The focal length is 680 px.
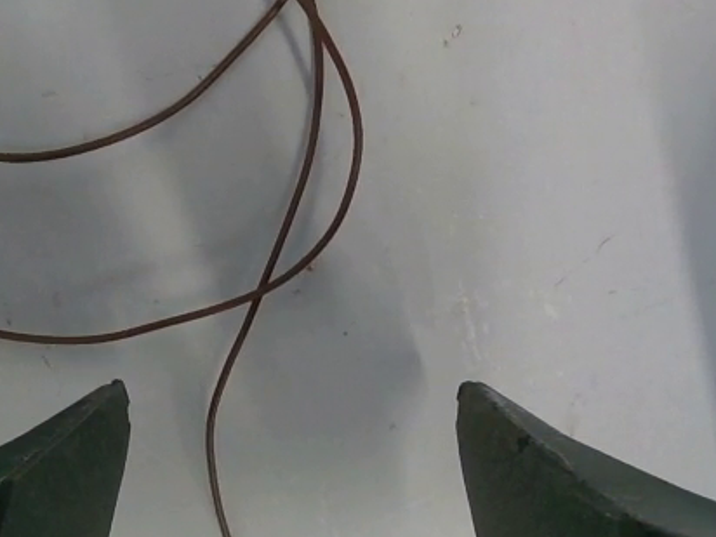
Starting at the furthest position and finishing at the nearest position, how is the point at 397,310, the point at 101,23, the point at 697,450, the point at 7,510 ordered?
the point at 697,450 > the point at 397,310 > the point at 101,23 > the point at 7,510

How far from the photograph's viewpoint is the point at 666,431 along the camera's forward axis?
18.5 cm

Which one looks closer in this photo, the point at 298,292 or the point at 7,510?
the point at 7,510

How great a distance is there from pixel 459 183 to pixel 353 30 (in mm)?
42

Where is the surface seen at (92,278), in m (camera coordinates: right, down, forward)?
(-0.061, 0.002, 0.151)

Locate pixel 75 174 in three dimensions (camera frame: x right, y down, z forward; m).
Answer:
(-0.063, -0.021, 0.147)

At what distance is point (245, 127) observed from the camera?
15.3cm

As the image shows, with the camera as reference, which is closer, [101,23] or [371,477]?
[101,23]

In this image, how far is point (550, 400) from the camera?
0.18 m

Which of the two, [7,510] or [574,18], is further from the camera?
[574,18]

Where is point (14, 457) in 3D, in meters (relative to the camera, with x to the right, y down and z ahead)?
(-0.052, 0.028, 0.096)

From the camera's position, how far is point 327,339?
0.537 feet

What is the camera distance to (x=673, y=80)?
17.0cm

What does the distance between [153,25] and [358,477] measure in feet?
0.38

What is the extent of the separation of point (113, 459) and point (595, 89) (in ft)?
0.45

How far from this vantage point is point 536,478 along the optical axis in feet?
0.34

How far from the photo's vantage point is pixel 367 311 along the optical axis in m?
0.17

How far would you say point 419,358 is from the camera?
0.17m

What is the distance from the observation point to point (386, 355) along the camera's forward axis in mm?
167

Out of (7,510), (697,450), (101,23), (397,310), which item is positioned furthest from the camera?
(697,450)

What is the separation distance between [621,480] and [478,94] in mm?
96

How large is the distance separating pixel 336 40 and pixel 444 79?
0.03 metres

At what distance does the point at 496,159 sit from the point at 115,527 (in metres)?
0.13
